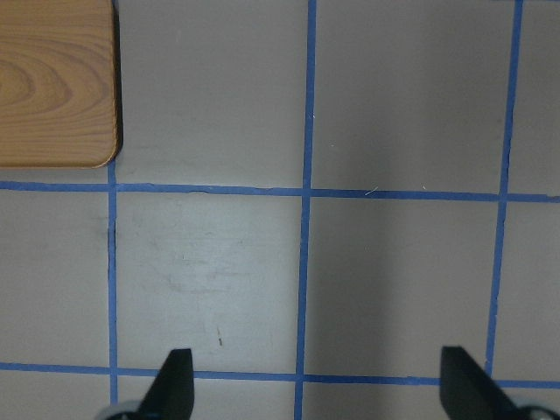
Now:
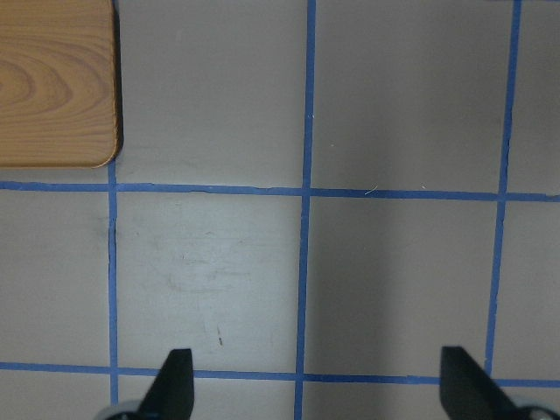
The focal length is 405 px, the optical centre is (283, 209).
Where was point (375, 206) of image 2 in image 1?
[376, 207]
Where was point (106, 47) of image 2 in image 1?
[106, 47]
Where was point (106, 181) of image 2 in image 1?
[105, 181]
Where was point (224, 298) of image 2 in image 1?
[224, 299]
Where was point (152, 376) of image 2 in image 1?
[152, 377]
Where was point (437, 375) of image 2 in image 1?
[437, 376]
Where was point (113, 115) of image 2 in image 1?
[112, 115]
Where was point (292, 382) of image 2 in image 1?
[292, 383]
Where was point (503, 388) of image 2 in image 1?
[503, 388]
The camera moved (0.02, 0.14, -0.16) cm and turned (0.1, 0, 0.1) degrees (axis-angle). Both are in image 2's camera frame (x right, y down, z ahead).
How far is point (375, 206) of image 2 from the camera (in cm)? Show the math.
In image 1: (376, 207)
Lens distortion: small
Without the rotation = (376, 207) rotated by (-0.1, 0, -0.1) degrees = (376, 208)
Parallax in y = 208 − 206 = 2 px, too small to triangulate
Estimated depth ≈ 49.9 cm
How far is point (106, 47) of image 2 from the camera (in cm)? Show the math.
In image 1: (106, 47)
Lens distortion: small
Without the rotation = (106, 47) rotated by (-0.1, 0, -0.1) degrees = (106, 48)
Parallax in y = 48 − 47 = 1 px, too small to triangulate
Estimated depth ≈ 48.5 cm
